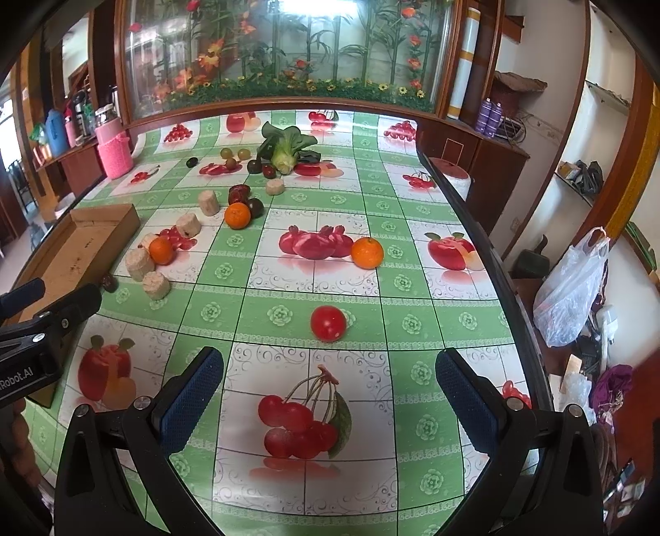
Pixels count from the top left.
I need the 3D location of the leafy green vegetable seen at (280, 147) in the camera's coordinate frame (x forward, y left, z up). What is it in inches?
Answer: 15.5, 3.2, 8.7
